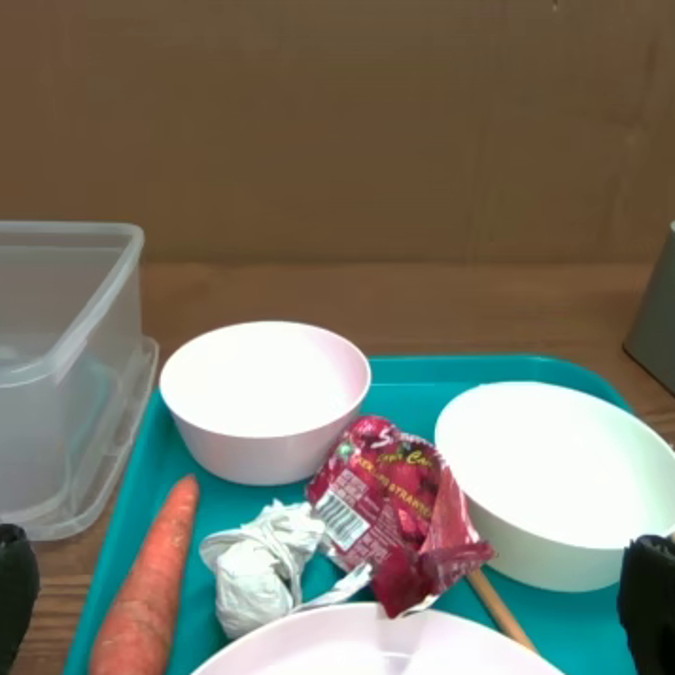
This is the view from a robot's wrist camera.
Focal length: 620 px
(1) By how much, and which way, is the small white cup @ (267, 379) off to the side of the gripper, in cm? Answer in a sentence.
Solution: The side offset from the fingertips to the small white cup @ (267, 379) works out to 4.1 centimetres to the left.
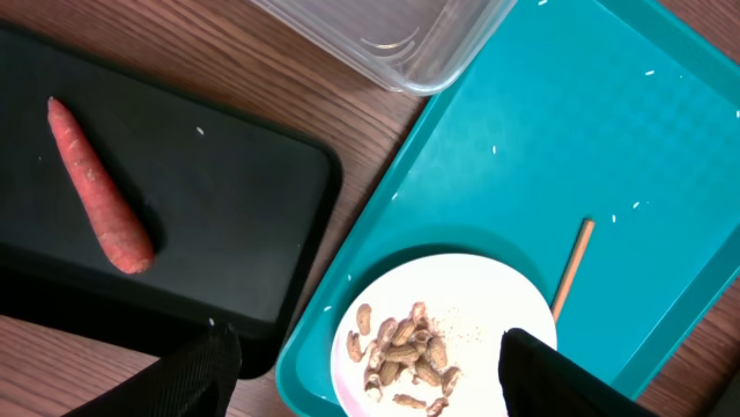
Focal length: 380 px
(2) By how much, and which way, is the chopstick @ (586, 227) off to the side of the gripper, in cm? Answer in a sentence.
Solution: The side offset from the fingertips to the chopstick @ (586, 227) works out to 17.6 centimetres to the right.
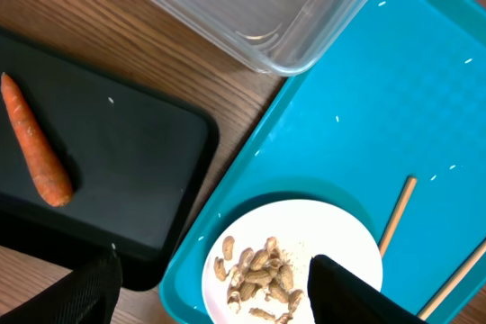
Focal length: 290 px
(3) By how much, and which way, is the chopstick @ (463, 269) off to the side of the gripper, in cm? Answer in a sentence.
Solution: The side offset from the fingertips to the chopstick @ (463, 269) works out to 27.4 centimetres to the right.
